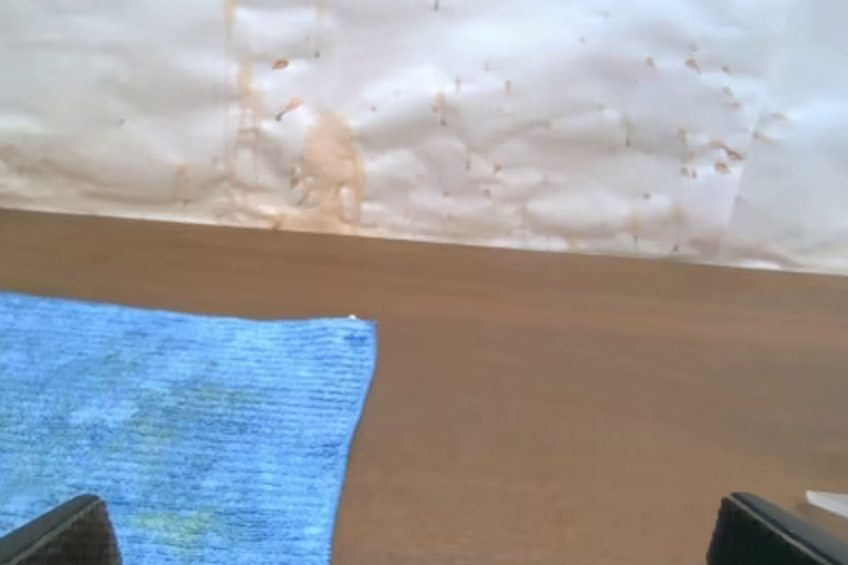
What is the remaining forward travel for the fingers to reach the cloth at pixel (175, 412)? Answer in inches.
8.9
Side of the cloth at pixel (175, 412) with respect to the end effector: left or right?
left
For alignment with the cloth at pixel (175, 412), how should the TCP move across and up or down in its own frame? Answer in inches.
5.9 left / 5.9 down
